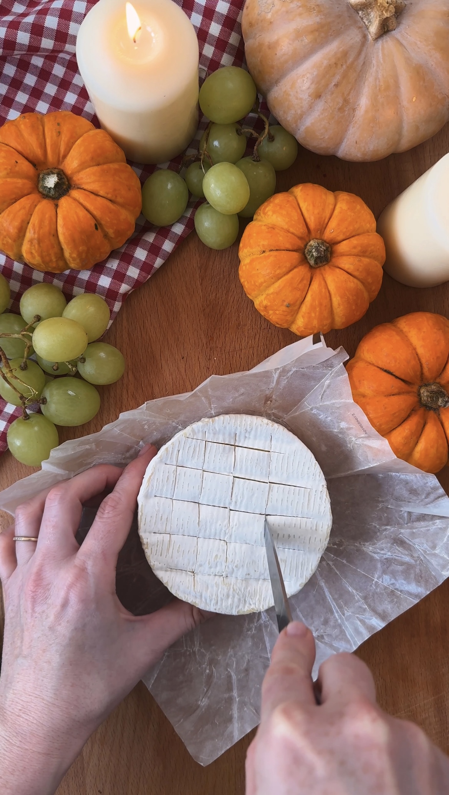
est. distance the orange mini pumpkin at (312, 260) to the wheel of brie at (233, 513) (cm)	14.7
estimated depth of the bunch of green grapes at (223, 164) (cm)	39.6
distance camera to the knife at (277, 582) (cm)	38.2
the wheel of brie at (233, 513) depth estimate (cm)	40.2
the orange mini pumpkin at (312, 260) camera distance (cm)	39.1
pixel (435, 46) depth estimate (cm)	37.9
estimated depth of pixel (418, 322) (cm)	40.7
